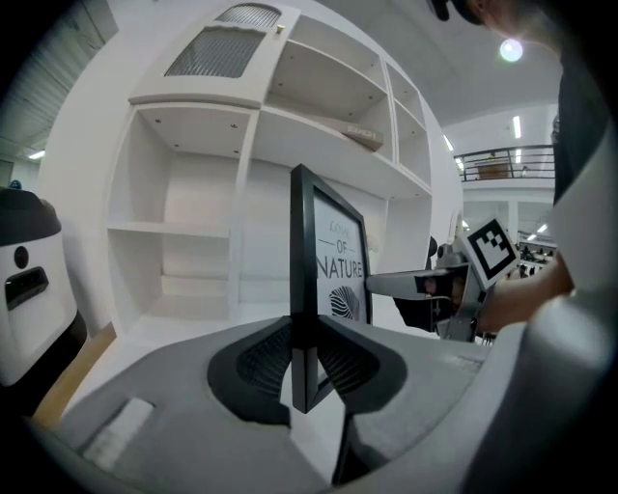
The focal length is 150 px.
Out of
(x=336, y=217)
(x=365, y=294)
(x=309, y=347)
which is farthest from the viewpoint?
(x=365, y=294)

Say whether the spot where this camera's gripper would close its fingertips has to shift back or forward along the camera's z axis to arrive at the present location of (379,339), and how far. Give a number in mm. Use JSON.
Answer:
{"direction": "back", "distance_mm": 42}

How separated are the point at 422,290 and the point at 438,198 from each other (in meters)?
1.461

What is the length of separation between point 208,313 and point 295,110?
0.825m

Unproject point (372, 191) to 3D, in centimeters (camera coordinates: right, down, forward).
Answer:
(31.1, -25.7, 63.4)

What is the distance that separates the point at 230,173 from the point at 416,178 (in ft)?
2.156

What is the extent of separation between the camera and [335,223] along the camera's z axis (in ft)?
0.483

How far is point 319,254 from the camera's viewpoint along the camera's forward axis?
0.411 feet

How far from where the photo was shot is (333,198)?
0.476 ft

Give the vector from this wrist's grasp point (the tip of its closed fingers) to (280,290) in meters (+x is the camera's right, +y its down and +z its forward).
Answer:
(-0.106, 0.118, 0.420)

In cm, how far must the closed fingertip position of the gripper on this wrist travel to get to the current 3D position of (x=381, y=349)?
6.0

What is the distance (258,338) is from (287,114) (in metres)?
0.369

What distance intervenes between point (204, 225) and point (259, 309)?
13.13 inches

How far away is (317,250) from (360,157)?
383 millimetres

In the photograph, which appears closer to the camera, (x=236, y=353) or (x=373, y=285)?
(x=236, y=353)

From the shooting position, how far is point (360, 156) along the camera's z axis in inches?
14.29

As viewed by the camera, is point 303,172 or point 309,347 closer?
point 309,347

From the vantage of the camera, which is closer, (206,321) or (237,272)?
(237,272)

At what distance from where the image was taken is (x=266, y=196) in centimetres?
49.0

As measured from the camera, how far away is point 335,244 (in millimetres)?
143

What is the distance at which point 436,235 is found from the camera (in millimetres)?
1056

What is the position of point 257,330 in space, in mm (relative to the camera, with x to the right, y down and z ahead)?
(-31, 53, 81)

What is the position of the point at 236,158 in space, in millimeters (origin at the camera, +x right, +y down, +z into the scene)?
(-235, -291, 418)

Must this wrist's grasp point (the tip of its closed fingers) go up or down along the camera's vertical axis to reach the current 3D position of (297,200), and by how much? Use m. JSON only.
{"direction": "up", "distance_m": 0.092}

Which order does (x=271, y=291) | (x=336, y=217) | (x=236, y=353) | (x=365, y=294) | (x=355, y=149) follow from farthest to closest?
1. (x=271, y=291)
2. (x=355, y=149)
3. (x=365, y=294)
4. (x=336, y=217)
5. (x=236, y=353)

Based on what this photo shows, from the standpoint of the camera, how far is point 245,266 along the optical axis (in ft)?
1.608

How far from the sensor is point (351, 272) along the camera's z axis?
0.510 ft
